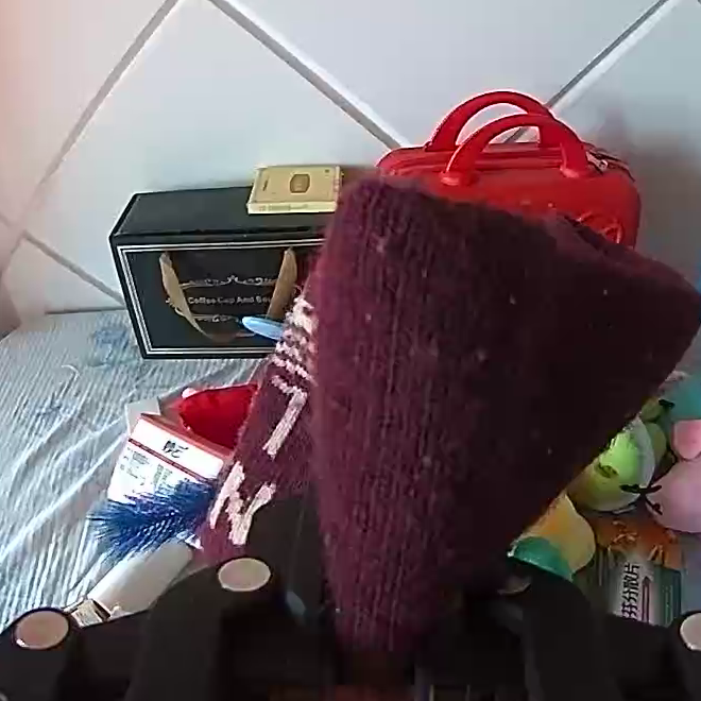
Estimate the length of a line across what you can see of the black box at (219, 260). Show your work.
Physical span ≈ 20.6 cm
Edge pixels: (216, 187), (224, 359)
Span in pixels = √((224 − 216)² + (359 − 187)²) = 172 px
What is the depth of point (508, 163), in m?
0.682
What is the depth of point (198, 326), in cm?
75.3
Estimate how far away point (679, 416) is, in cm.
59.6
